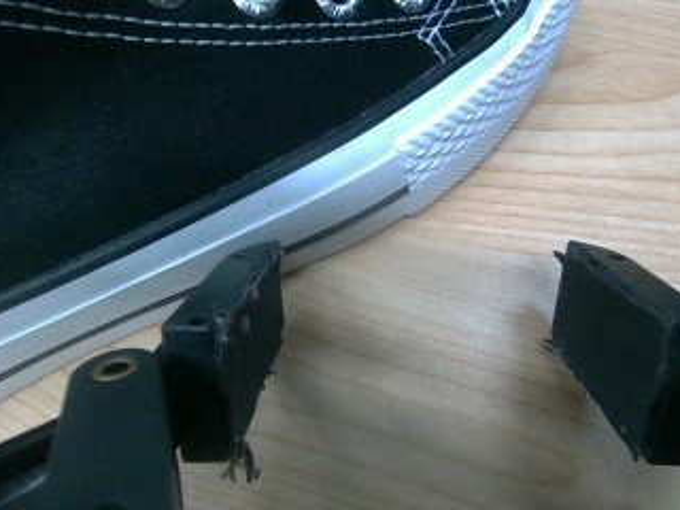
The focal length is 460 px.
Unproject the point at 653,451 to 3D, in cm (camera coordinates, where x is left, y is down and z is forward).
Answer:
(-4.7, 3.0, 6.6)

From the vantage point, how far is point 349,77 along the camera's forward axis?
0.10 metres

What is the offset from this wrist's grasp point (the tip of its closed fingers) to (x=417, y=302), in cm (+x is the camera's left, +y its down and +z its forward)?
(-0.3, 0.6, 0.4)

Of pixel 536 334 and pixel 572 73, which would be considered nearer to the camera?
pixel 536 334

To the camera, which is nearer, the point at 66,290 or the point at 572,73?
the point at 66,290

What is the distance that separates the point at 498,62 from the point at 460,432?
0.281ft

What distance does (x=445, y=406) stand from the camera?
10.4 cm

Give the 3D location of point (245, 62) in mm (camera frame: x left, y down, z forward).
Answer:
(18, -36, 88)

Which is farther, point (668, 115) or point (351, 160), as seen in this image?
point (668, 115)

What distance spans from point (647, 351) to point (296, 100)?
2.99 inches

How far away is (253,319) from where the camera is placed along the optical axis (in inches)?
3.08

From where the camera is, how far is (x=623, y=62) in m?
0.15

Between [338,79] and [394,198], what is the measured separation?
31 millimetres

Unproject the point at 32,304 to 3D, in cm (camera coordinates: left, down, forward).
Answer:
(5.7, 0.9, 9.1)

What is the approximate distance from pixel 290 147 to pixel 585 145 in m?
0.09

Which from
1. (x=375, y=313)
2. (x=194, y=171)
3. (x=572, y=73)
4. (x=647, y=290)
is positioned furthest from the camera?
(x=572, y=73)

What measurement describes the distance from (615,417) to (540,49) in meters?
0.09

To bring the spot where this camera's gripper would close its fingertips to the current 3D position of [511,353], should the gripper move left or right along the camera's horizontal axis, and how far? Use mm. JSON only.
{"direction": "right", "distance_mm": 24}

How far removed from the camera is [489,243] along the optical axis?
121 mm

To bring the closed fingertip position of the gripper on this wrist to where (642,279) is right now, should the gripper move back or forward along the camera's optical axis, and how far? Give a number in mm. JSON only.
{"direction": "back", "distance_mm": 38}

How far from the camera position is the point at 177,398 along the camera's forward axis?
70 mm

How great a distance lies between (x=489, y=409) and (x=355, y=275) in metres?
0.04

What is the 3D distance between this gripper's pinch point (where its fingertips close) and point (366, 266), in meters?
0.01

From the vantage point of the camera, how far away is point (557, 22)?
0.12 m

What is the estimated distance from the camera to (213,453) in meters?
0.07

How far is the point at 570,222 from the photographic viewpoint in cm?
12.1

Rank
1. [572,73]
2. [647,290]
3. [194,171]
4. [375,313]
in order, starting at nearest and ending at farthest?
[647,290] → [194,171] → [375,313] → [572,73]
